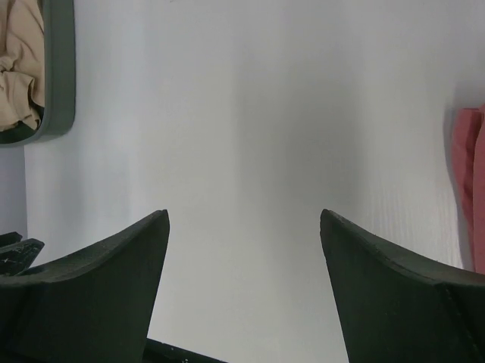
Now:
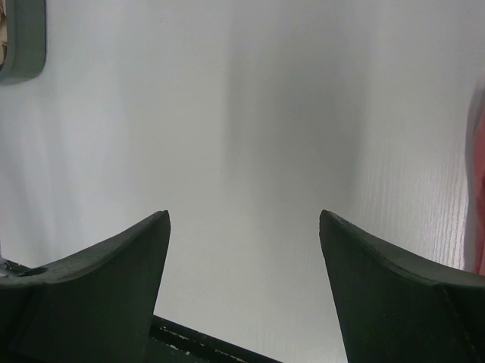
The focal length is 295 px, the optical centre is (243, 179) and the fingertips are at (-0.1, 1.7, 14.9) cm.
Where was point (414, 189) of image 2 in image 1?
[407, 201]
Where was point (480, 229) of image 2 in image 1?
[471, 232]
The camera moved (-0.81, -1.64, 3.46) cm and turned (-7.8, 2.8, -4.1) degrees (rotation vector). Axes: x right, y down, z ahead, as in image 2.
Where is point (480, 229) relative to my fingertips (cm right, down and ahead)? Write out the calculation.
In image 1: (471, 232)
Lens distortion: small
With the camera's turn undone = (471, 232) rotated by (7.8, -2.8, 4.1) degrees = (442, 205)
Parallax in x = 442 - 480 = -38 px
Pixels from centre = 442 - 243 = 199 px
Depth = (focal length * move right - pixels from centre * move ahead) / parallax = (295 * (-0.81) - 199 * 3.46) / (-38) = (-238.95 - 688.54) / (-38) = -927.49 / (-38) = 24.4 cm
Right of the camera ~ 20.2 cm
Down from the camera ~ 4.3 cm
Offset = (right, down, depth) - fingertips = (20.2, 4.3, 24.4) - (-0.1, 1.7, 14.9) = (20.3, 2.6, 9.5) cm
Between the fingers? no
